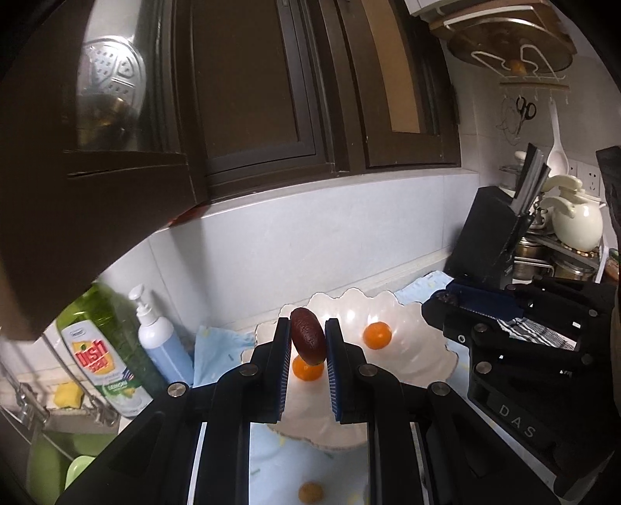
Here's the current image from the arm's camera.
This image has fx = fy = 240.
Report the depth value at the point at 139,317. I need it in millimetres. 268 mm
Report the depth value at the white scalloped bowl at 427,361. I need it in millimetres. 280 mm
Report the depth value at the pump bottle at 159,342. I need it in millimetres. 275 mm
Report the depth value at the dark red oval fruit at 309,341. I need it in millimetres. 111 mm
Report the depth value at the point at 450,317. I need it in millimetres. 114 mm
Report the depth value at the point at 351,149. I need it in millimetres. 428 mm
